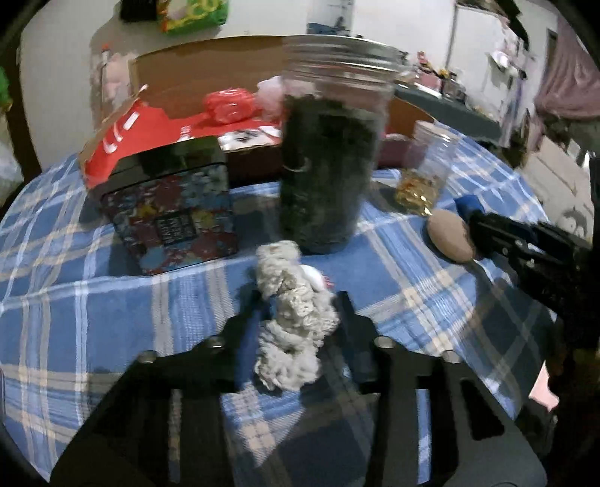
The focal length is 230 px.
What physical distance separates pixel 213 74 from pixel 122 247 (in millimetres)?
321

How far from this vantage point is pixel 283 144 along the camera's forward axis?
4.47 inches

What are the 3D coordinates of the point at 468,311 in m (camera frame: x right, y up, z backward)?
(0.119, -0.050, -0.123)

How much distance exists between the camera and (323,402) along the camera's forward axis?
88 millimetres

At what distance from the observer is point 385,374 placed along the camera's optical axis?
0.202 ft

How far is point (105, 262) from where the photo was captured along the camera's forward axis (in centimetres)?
12.5

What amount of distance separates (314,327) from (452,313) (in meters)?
0.100

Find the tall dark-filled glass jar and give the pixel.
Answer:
(330, 157)

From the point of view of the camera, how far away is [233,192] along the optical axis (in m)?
0.182

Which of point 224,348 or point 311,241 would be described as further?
point 311,241

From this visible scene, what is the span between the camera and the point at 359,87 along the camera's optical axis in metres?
0.078

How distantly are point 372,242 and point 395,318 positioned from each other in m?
0.059

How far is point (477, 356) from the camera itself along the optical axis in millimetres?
100

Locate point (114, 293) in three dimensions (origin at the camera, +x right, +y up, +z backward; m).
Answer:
(-0.118, -0.035, -0.111)

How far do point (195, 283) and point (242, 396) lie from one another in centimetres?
7.1

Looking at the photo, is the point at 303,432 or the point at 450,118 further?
the point at 450,118

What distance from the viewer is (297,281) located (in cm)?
9.7

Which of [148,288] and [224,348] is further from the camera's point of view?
[148,288]
